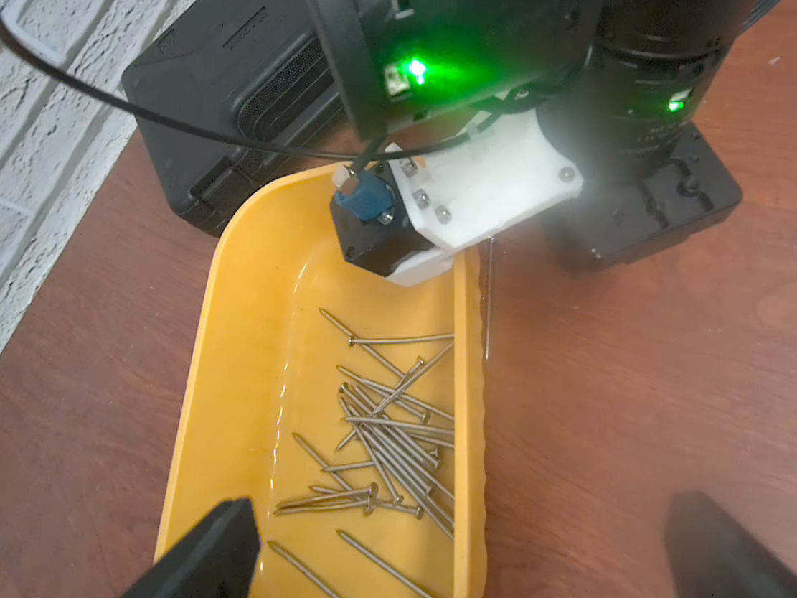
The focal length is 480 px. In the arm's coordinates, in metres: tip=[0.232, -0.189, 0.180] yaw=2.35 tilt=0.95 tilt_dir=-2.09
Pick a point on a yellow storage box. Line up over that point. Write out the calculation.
Yellow storage box: pixel (234, 375)
Where the gripper would land: (590, 489)
Error right in the image ≈ -0.196 m
Error up in the image ≈ 0.059 m
Image right, in the arm's axes = (cos(yaw), sin(yaw)) = (cos(2.35), sin(2.35)) = (-0.703, 0.711)
Image up, in the arm's axes = (-sin(yaw), cos(yaw)) = (-0.711, -0.703)
Move = error right × image right + error up × image up = -0.196 × (-0.703, 0.711) + 0.059 × (-0.711, -0.703) = (0.096, -0.181) m
Goal = tip + move = (0.232, -0.189) + (0.096, -0.181) = (0.328, -0.370) m
Length of the move = √(0.096² + (-0.181)²) = 0.205 m
Lined up before the move (within 0.02 m)? 0.205 ≥ 0.02, so no
